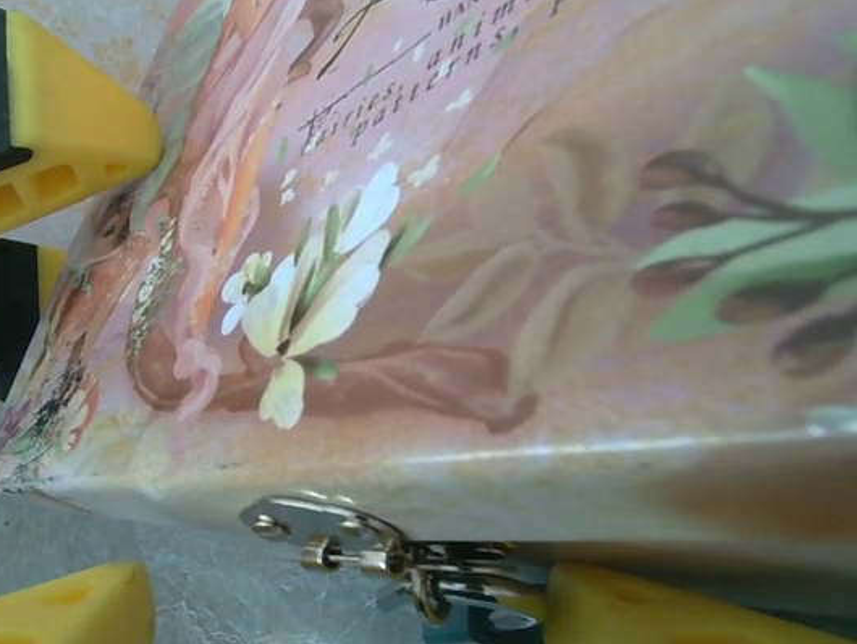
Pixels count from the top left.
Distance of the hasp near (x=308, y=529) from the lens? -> The camera is 7.1 centimeters from the hasp near (x=308, y=529).
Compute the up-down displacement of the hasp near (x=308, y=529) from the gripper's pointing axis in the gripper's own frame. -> The hasp near (x=308, y=529) is 2.3 centimeters up.
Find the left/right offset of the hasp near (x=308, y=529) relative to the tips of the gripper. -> Just about 0.5 centimeters to the left.
